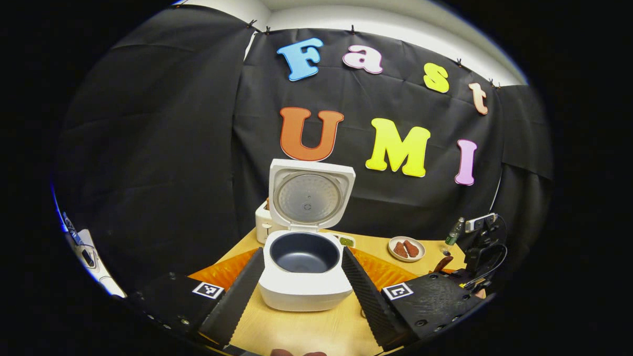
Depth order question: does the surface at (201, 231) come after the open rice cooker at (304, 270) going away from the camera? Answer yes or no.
yes
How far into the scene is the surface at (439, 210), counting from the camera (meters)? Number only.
0.754
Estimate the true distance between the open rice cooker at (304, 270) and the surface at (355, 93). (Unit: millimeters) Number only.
866
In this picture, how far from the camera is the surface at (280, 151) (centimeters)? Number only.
80.2
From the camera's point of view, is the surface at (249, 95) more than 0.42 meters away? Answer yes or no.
yes
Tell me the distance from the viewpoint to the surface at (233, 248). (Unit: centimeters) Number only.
50.3
